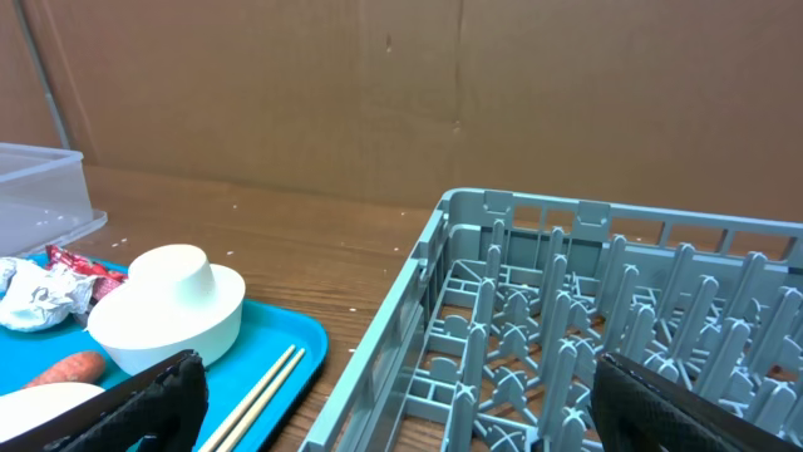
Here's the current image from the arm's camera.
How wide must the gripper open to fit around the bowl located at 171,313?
approximately 95 millimetres
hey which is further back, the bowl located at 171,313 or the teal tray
the teal tray
